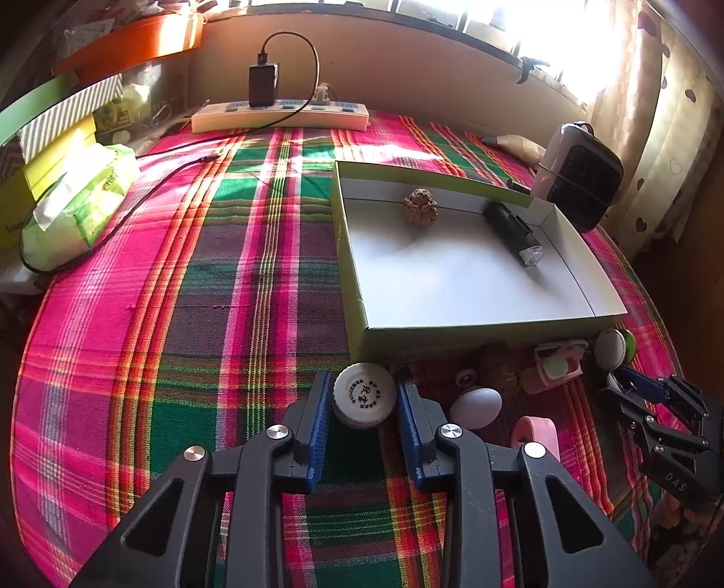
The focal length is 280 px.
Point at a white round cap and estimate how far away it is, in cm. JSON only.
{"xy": [365, 392], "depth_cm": 11.2}
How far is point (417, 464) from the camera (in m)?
0.068
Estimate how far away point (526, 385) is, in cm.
14.4
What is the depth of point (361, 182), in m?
0.205
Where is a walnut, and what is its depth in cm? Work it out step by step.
Position in the image: (418, 207)
Edge pixels: (402, 203), (437, 211)
Apparent size = √((437 − 402)² + (211 − 203)²) = 36 px
Actual size ≈ 2.6 cm
Distance = focal length × actual size / apparent size = 280 × 2.6 / 36 = 20.2 cm
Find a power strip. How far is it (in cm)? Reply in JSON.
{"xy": [230, 115], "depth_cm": 28.2}
